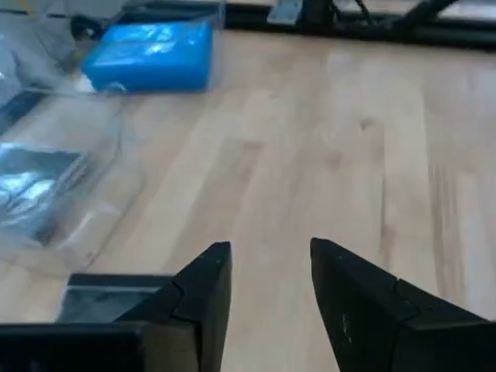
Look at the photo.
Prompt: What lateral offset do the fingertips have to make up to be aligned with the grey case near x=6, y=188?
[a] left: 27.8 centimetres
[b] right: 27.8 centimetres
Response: a

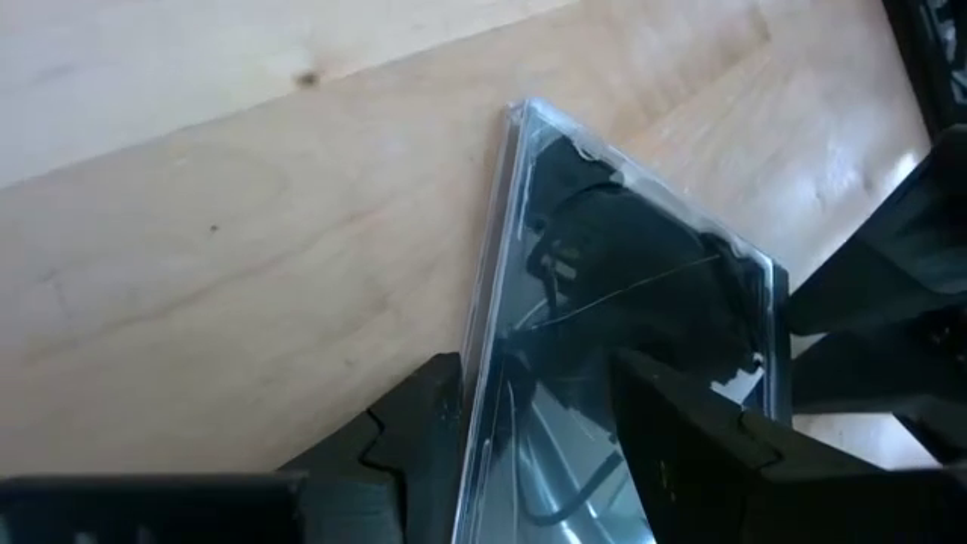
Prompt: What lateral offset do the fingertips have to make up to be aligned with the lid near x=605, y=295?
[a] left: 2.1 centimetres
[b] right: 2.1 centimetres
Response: b

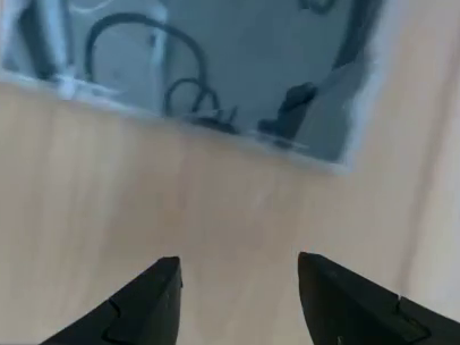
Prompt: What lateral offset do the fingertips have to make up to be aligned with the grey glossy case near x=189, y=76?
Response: left: 1.5 centimetres

